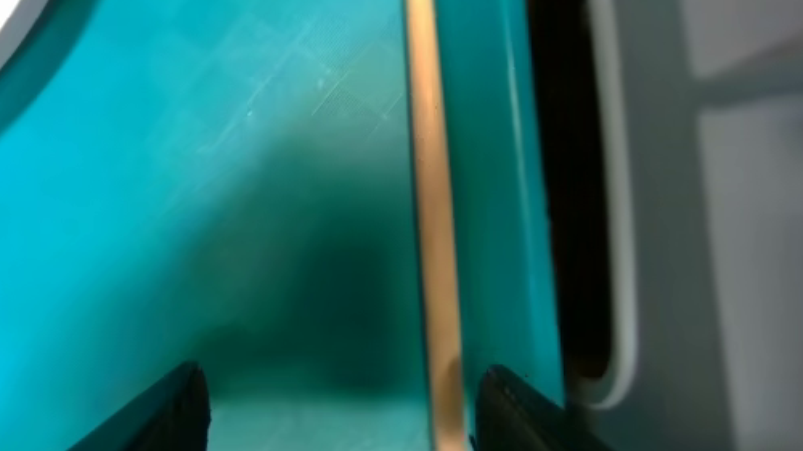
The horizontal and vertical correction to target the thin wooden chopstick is 0.017 metres to the right and 0.057 metres up.
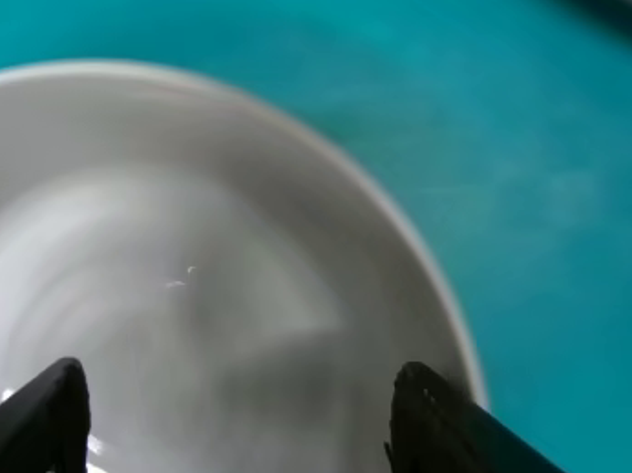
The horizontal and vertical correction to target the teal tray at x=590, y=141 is 0.081 metres to the right and 0.022 metres up.
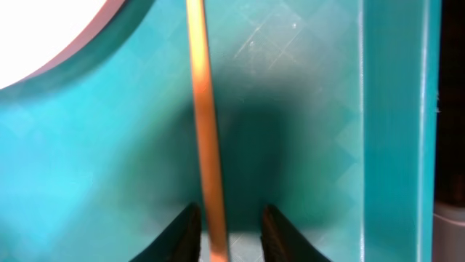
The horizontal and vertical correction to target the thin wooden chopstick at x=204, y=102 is 0.010 metres to the left and 0.042 metres up.
